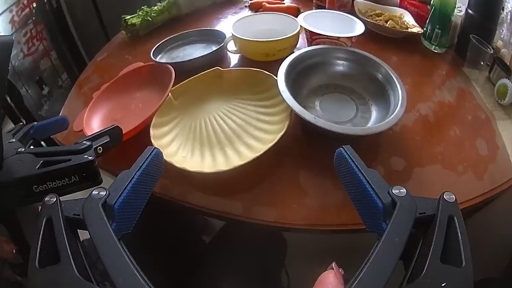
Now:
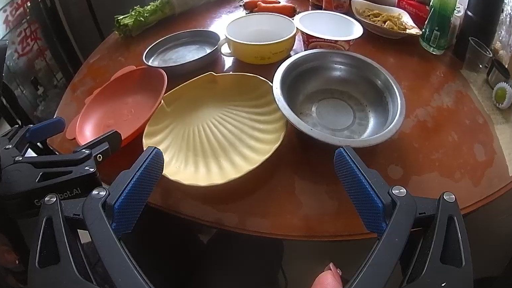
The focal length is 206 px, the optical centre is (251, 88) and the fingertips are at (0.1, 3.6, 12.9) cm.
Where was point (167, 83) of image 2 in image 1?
[175, 78]
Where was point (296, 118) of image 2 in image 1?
[300, 108]
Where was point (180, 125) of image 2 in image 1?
[186, 117]
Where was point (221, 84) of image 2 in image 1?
[227, 78]
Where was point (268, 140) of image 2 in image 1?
[272, 130]
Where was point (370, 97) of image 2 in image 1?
[372, 91]
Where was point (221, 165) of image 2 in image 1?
[226, 154]
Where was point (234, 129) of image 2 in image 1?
[239, 121]
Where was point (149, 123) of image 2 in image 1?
[156, 115]
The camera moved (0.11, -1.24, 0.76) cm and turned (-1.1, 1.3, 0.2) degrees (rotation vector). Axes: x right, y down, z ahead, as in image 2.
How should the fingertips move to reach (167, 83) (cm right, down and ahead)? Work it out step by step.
In image 1: (175, 78)
Lens distortion: small
Corrected for the turn = (175, 78) rotated by (1.1, -1.3, -0.2) degrees = (170, 74)
Shift in y = 74 - 83 = -9 px, too small to triangulate
Estimated depth ≈ 29.5 cm
Right of the camera ≈ -12.6 cm
Down from the camera ≈ -0.7 cm
Offset = (right, down, depth) - fingertips = (-12.6, -0.7, 29.5) - (0.1, 3.6, 12.9) = (-12.7, -4.3, 16.6) cm
Is that point where the fingertips would close? no
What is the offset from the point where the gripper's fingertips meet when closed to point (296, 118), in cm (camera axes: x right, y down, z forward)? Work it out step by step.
In image 1: (300, 108)
Lens distortion: too large to triangulate
Estimated depth ≈ 17.4 cm
Right of the camera = (x - centre x) · depth / focal length = (296 - 251) · 17.4 / 206 = 3.8 cm
Down from the camera = (y - centre y) · depth / focal length = (118 - 88) · 17.4 / 206 = 2.5 cm
Offset = (right, down, depth) - fingertips = (3.8, 2.5, 17.4) - (0.1, 3.6, 12.9) = (3.7, -1.1, 4.5) cm
Is that point where the fingertips would close? no
